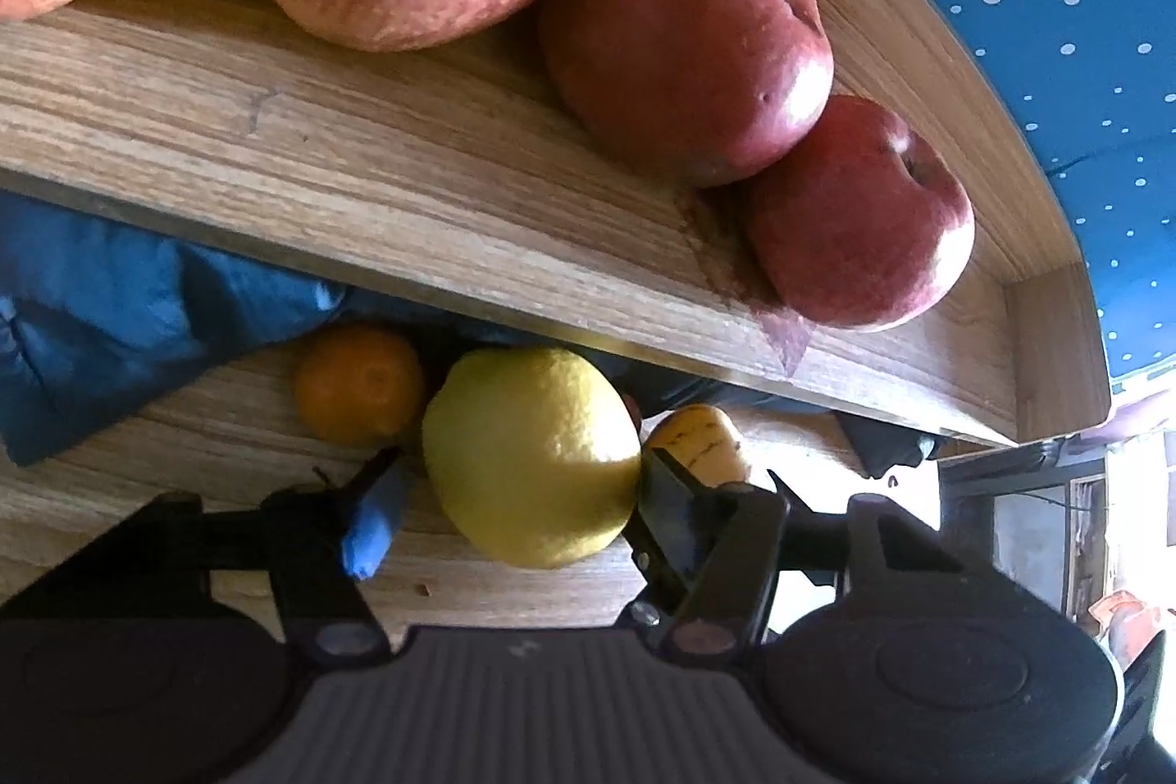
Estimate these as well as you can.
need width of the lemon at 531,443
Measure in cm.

5.2 cm

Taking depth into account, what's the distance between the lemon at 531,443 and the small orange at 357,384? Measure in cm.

4.5 cm

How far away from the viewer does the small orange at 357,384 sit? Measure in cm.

14.3 cm

